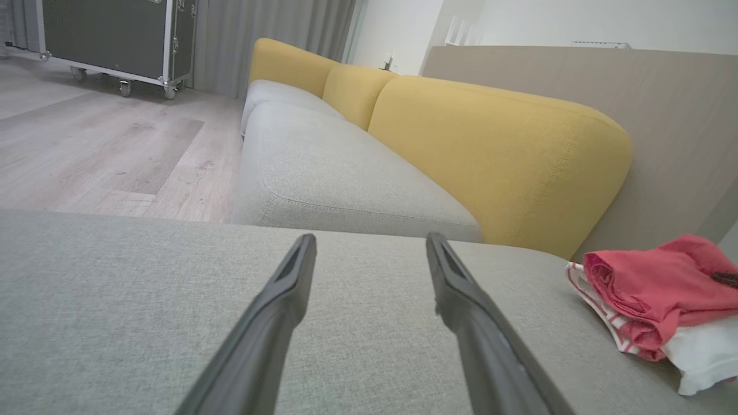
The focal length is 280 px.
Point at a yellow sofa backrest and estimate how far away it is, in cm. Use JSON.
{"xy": [526, 154], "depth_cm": 68.3}
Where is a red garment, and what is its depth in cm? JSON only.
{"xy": [654, 284], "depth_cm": 30.9}
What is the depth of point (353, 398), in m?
0.161
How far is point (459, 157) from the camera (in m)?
0.883
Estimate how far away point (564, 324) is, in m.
0.304
